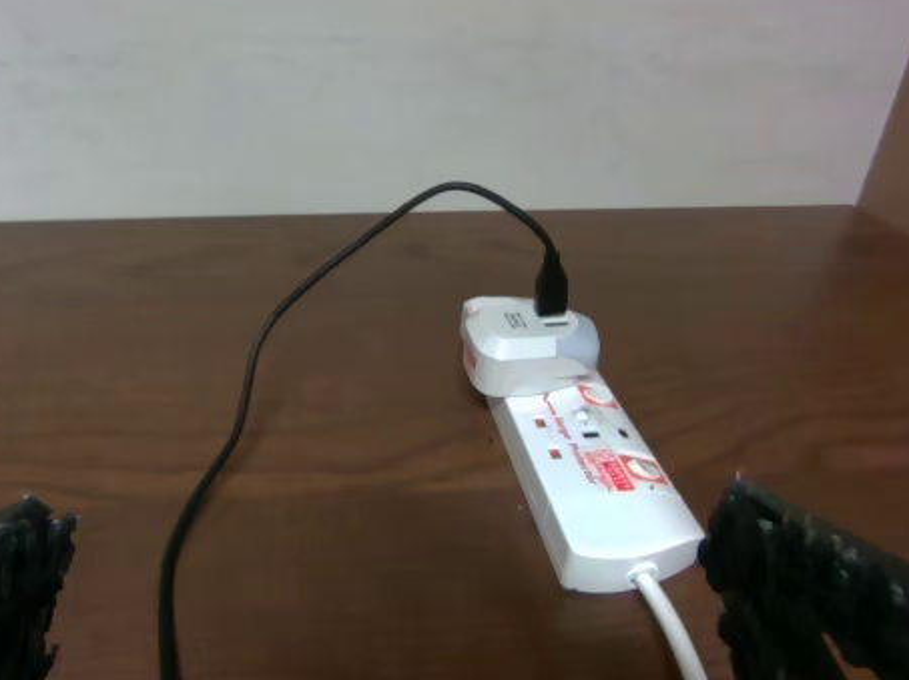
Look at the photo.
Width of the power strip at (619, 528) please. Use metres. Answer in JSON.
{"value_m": 0.065}

